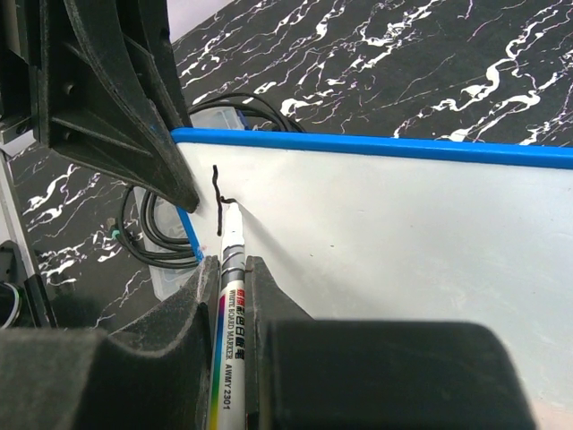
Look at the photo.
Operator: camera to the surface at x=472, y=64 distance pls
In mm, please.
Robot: 437
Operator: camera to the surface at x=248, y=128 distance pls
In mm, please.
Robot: 416
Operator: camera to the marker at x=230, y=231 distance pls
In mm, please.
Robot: 163
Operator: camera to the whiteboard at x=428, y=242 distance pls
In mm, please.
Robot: 165
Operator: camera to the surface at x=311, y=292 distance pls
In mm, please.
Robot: 208
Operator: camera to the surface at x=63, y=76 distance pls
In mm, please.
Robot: 156
